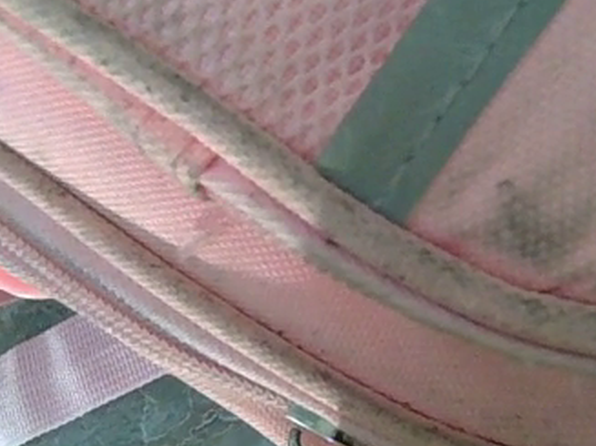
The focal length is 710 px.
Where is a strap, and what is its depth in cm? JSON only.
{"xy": [73, 368], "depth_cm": 18.5}
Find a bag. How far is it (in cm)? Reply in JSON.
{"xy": [494, 162], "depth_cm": 7.5}
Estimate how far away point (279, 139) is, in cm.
7.9
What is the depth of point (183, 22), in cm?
7.8
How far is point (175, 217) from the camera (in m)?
0.085
